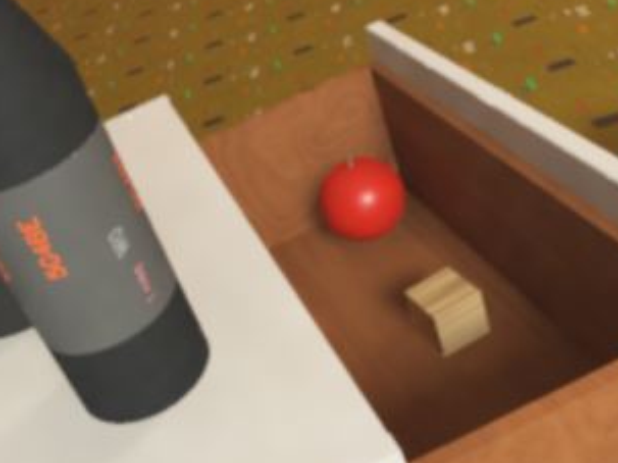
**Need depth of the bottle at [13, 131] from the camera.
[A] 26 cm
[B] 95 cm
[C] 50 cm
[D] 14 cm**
A

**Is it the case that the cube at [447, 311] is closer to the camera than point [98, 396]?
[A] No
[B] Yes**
A

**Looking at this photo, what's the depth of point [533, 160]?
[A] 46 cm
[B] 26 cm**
A

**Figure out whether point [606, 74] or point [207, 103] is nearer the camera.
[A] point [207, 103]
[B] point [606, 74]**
B

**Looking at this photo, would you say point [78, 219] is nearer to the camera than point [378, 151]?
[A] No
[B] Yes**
B

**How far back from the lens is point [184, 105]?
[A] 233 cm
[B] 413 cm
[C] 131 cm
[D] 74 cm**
C

